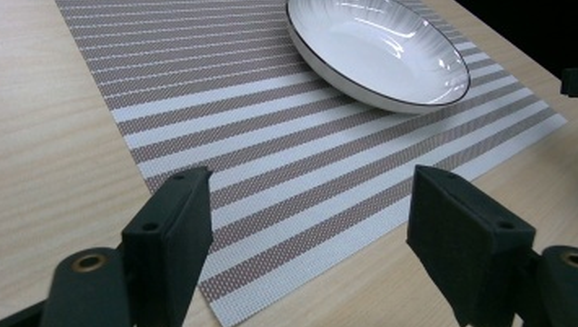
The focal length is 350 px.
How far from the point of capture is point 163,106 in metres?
0.237

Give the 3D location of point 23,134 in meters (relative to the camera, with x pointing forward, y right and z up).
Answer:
(0.194, -0.148, 0.016)

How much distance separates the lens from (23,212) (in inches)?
6.63

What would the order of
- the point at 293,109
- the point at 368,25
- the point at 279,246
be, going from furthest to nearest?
1. the point at 368,25
2. the point at 293,109
3. the point at 279,246

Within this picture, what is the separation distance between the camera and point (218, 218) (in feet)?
0.650

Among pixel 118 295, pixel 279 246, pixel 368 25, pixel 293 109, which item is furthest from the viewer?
pixel 368 25

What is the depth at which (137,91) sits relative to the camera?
0.238 metres

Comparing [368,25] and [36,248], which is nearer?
[36,248]

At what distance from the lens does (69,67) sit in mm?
234

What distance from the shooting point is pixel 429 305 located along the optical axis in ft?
0.676

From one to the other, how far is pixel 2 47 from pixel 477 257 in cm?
28.9

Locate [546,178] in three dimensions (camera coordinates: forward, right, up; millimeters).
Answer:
(325, 236, -14)

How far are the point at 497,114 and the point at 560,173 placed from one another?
8.1cm

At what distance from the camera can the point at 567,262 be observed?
6.3cm

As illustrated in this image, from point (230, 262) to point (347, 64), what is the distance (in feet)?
0.743

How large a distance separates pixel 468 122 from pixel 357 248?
0.671 ft

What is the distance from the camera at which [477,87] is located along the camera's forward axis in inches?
15.57

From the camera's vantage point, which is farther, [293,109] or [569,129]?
[569,129]

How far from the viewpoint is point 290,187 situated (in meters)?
0.227

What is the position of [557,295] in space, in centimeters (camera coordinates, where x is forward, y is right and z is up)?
(5.7, 4.4, -2.1)

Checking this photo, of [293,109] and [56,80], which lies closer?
[56,80]

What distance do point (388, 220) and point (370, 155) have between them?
0.185 feet

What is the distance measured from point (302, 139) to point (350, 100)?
0.075 metres
